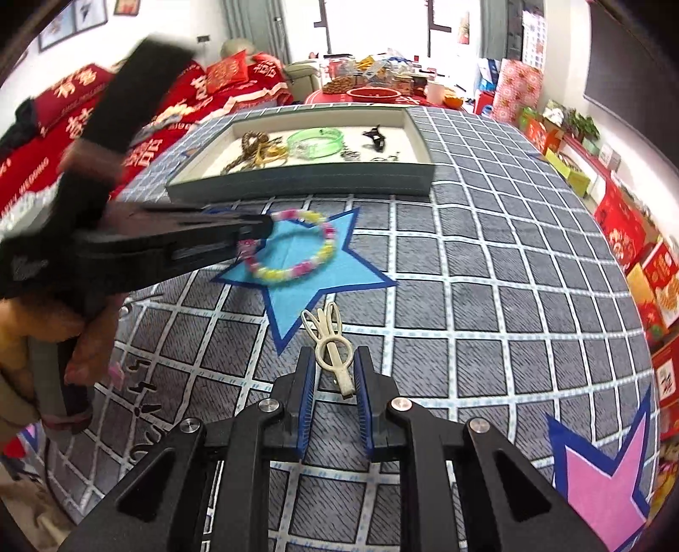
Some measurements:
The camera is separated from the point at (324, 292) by 17.3 cm.
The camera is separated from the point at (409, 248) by 19.0 cm.
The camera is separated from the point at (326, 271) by 18.3 cm.
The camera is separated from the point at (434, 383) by 13.0 cm.
